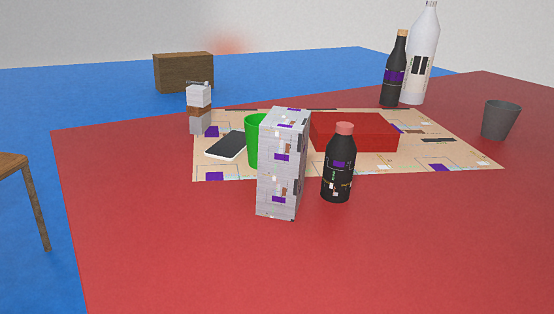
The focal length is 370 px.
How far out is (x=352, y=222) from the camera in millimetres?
610

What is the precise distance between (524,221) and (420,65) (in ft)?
2.116

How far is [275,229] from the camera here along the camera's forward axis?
582 millimetres

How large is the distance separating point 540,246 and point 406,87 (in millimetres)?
714

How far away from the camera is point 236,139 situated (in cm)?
86.3

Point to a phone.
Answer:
(228, 146)

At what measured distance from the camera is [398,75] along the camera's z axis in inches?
44.35

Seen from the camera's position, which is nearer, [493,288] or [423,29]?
[493,288]

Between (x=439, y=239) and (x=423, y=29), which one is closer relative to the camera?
(x=439, y=239)

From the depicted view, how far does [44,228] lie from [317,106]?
1.292m

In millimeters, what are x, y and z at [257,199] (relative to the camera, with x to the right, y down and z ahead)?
(-31, 68, 598)

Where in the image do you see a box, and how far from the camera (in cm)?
[281,161], 55.9 cm

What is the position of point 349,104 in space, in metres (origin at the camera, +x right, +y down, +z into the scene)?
(0.230, -0.164, 1.166)

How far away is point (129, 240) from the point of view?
54.0 centimetres

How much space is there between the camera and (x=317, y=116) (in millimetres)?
914

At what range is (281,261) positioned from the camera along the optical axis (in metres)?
0.518

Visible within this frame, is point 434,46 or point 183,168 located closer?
point 183,168

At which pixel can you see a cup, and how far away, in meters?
(498, 119), 0.936 meters

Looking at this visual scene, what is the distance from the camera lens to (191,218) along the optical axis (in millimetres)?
596

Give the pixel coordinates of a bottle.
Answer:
(339, 164)

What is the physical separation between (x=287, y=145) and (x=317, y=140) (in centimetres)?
29.5
